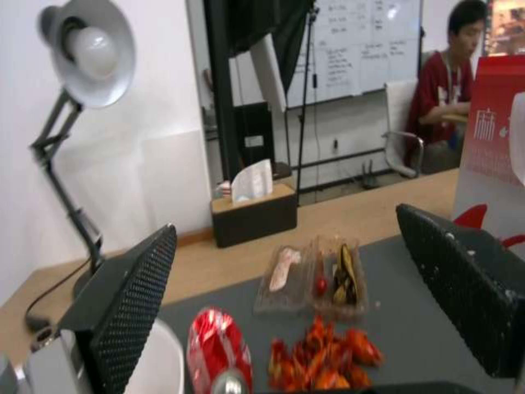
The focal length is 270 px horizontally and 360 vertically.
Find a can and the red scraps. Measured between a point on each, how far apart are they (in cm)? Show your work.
Can: pixel (217, 345), depth ≈ 38.9 cm
Red scraps: pixel (322, 355), depth ≈ 37.2 cm
Offset across the image ≈ 15.0 cm
Depth offset = 38.9 - 37.2 = 1.7 cm
Straight-line distance = sqrt(offset across the image^2 + depth offset^2) = sqrt(15.0^2 + 1.7^2) = 15.1 cm
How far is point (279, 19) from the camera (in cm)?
67.8
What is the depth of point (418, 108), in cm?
185.9
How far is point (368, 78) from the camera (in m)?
2.620
